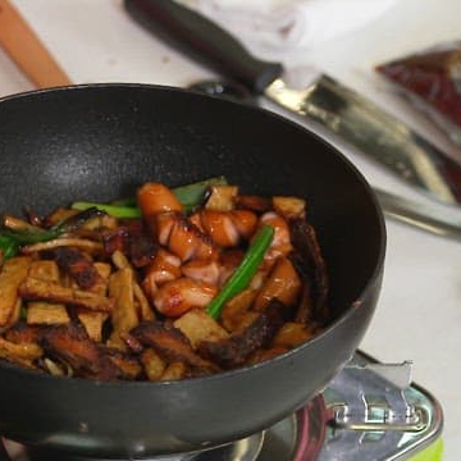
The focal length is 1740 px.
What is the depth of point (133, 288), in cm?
86.5
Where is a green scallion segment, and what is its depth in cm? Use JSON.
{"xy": [242, 270], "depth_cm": 87.2}
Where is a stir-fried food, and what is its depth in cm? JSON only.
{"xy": [144, 286], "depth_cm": 87.3}
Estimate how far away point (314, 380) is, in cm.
76.2
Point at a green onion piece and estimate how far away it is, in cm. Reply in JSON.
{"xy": [132, 204], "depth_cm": 92.6}
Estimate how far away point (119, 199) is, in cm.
94.1
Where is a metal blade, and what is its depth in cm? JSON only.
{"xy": [383, 140], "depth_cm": 111.9}
